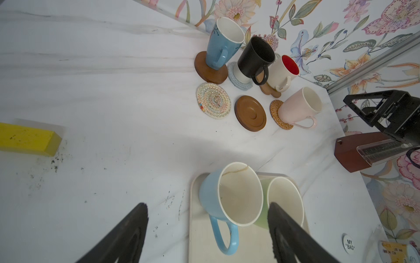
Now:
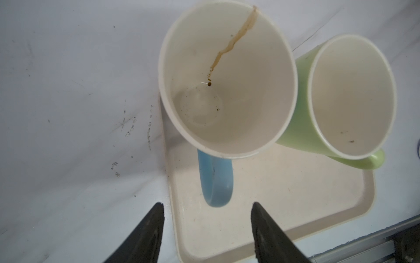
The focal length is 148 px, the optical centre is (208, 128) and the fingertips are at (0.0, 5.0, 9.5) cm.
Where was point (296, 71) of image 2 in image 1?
[262, 190]
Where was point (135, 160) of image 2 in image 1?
[168, 226]
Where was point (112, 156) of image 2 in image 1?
[156, 222]
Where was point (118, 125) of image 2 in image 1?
[164, 200]
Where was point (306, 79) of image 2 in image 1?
[266, 193]
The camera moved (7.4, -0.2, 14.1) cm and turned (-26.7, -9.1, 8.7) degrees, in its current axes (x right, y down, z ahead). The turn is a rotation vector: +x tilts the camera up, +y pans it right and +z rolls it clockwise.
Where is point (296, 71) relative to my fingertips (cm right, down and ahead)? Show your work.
In image 1: (262, 190)
Lens distortion: small, but non-square pixels can throw off triangulation
Depth ≈ 9.1 cm
Right of the camera ≈ 5.5 cm
Down from the camera ≈ -3.3 cm
Offset = (right, down, depth) - fingertips = (5.5, -3.3, 9.1) - (0.0, 5.0, 9.5) = (5.5, -8.3, -0.4) cm
Is that point where the fingertips would close? no
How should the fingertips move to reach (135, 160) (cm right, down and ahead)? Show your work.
In image 1: (168, 226)
Lens distortion: small
Without the rotation = (168, 226) rotated by (26.7, 9.1, -8.7) degrees = (205, 147)
Disparity in x = 205 - 135 = 70 px
Pixels from centre = 205 - 208 = -3 px
Depth = (focal length * move right - pixels from centre * move ahead) / disparity = (148 * 7.4 - (-3) * 14.1) / 70 = (1095.2 - (-42.3)) / 70 = 1137.5 / 70 = 16.2 cm
Right of the camera ≈ -8.0 cm
Down from the camera ≈ 3.3 cm
Offset = (right, down, depth) - fingertips = (-8.0, 3.3, 16.2) - (0.0, 5.0, 9.5) = (-8.0, -1.7, 6.7) cm
Is that point where the fingertips would close? no
